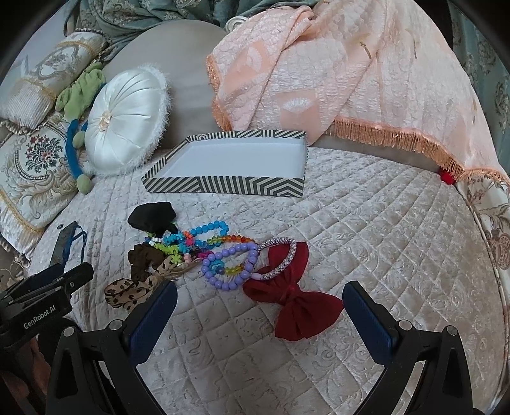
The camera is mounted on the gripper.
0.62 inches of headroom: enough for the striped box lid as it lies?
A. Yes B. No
B
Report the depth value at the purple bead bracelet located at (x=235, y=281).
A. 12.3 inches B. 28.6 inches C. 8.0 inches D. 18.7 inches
C
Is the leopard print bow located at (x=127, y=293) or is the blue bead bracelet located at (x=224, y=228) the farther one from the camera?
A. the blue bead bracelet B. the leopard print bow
A
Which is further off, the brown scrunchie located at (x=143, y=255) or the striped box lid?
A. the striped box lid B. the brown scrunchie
A
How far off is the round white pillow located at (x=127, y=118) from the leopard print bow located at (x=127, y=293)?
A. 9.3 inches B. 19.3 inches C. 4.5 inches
B
